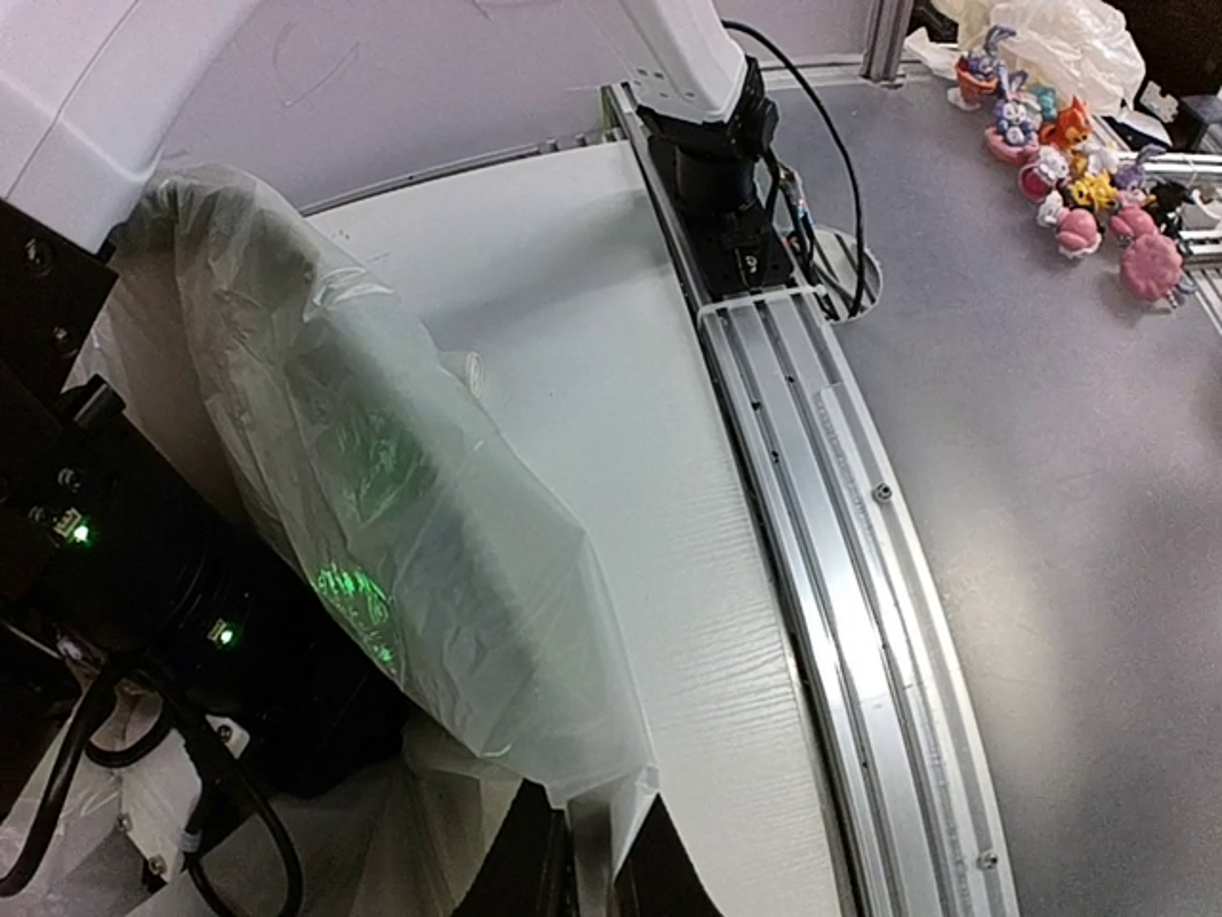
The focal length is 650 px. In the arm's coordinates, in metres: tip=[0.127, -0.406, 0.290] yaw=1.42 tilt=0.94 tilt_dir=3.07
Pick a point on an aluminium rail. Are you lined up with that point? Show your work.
Aluminium rail: at (841, 574)
Where the gripper would land, going straight down: (591, 783)
Gap right in the image ≈ 0.123 m
Gap up in the image ≈ 0.112 m
Image right, in the arm's axes = (cos(yaw), sin(yaw)) = (cos(1.42), sin(1.42)) = (0.150, 0.989)
Image up, in the arm's axes = (-sin(yaw), cos(yaw)) = (-0.989, 0.150)
Move = gap right * image right + gap up * image up = 0.123 * (0.150, 0.989) + 0.112 * (-0.989, 0.150) = (-0.092, 0.138) m
Target = tip + move = (0.127, -0.406) + (-0.092, 0.138) = (0.035, -0.268) m
Length of the move = sqrt((-0.092)^2 + 0.138^2) = 0.166 m
Lined up (within 0.02 m)? 0.166 >= 0.02, so no
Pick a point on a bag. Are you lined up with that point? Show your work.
Bag: at (401, 535)
Where the gripper would land, going straight down: (591, 783)
Gap right in the image ≈ -0.032 m
Gap up in the image ≈ 0.041 m
Image right, in the arm's axes = (cos(yaw), sin(yaw)) = (cos(1.42), sin(1.42)) = (0.150, 0.989)
Image up, in the arm's axes = (-sin(yaw), cos(yaw)) = (-0.989, 0.150)
Move = gap right * image right + gap up * image up = -0.032 * (0.150, 0.989) + 0.041 * (-0.989, 0.150) = (-0.045, -0.025) m
Target = tip + move = (0.127, -0.406) + (-0.045, -0.025) = (0.082, -0.431) m
Length of the move = sqrt((-0.045)^2 + (-0.025)^2) = 0.051 m
Lined up (within 0.02 m)? 0.051 >= 0.02, so no
